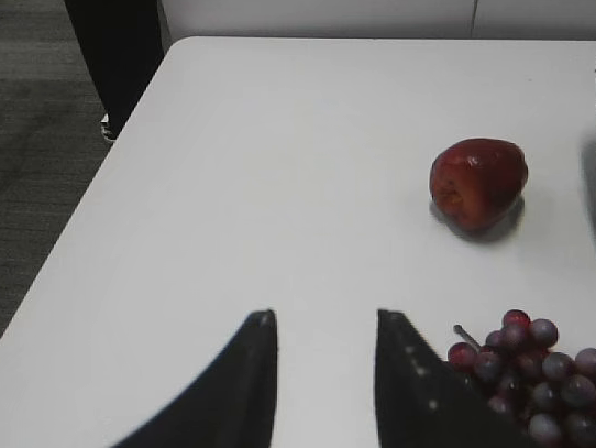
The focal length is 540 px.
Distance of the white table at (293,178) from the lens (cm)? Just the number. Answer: 49.5
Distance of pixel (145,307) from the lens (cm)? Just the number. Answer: 42.0
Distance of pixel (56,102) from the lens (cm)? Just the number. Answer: 181.7
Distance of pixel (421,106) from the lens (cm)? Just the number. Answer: 54.6
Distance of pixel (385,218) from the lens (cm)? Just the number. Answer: 45.3
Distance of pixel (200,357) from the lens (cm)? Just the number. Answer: 38.9
